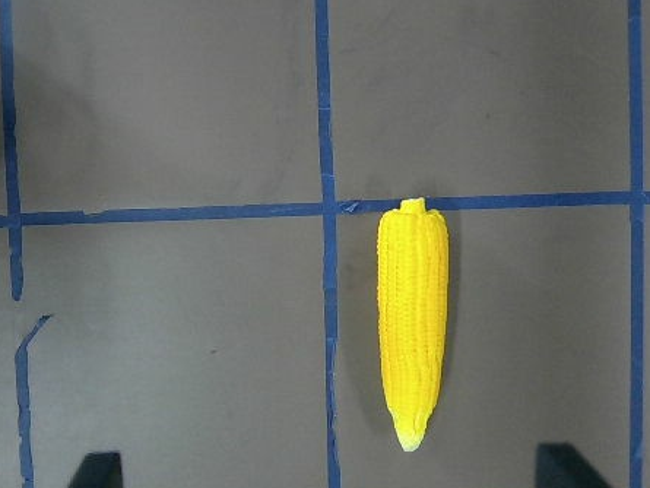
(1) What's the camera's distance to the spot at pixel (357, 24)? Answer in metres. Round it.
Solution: about 0.51 meters
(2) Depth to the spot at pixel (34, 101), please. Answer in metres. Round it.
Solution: about 0.50 meters
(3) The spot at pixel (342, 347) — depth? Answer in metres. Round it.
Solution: about 0.53 meters
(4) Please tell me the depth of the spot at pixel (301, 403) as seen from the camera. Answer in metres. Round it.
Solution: about 0.54 meters
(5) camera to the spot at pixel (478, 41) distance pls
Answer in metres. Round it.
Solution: about 0.52 meters
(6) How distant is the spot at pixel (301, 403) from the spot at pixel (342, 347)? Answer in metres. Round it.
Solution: about 0.06 meters
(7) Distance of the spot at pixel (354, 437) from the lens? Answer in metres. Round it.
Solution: about 0.54 meters
